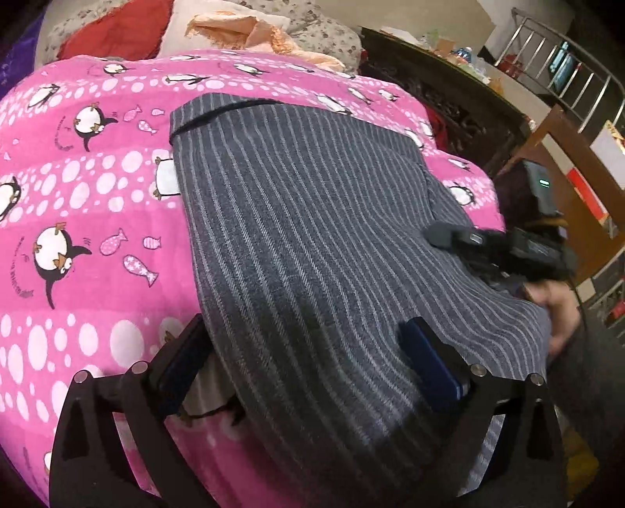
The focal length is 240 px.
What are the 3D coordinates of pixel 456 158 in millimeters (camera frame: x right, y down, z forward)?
(303, -197, 398)

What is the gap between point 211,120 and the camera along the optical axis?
0.146 meters

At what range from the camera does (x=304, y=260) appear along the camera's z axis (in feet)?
0.364

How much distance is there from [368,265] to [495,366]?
9.8cm

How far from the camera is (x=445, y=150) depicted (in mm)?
627

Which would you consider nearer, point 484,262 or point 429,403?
point 429,403

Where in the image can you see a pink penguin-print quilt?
(97,195)

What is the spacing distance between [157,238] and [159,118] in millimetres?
124

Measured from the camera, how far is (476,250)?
0.475 ft

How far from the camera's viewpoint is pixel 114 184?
0.393 ft

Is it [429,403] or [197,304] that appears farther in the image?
[197,304]

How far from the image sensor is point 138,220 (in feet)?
0.378

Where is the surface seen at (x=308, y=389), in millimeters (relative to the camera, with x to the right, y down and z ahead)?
(0, 54, 86)

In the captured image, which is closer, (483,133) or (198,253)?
(198,253)

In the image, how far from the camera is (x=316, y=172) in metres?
0.151

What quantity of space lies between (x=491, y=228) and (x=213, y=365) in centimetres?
38.7

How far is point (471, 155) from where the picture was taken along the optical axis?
24.71 inches

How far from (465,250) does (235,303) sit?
158 mm
